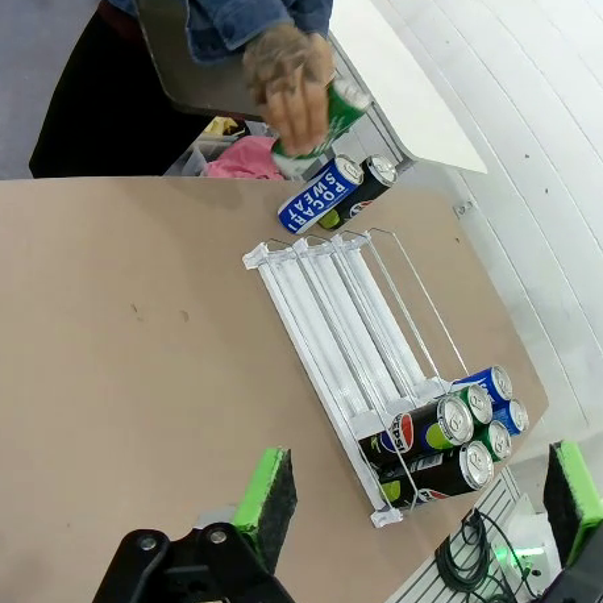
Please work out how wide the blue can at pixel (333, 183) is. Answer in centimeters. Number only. 4.6
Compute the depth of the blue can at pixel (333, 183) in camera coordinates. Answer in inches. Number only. 24.1
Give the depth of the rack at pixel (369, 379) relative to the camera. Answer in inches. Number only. 25.3
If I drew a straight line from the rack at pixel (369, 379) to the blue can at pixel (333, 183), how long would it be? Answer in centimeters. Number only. 26.6
